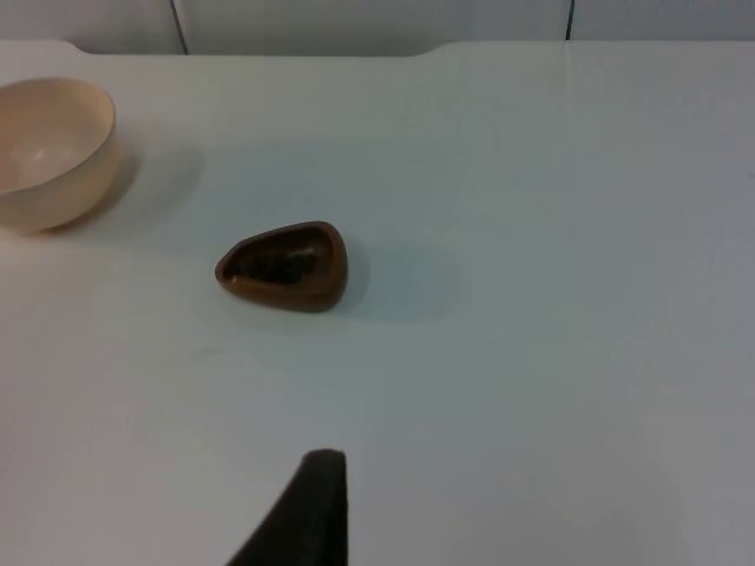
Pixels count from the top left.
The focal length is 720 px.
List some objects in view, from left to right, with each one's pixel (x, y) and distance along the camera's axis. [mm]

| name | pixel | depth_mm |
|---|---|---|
| beige bowl | [59, 152] | 629 |
| brown wooden bowl | [303, 265] | 511 |

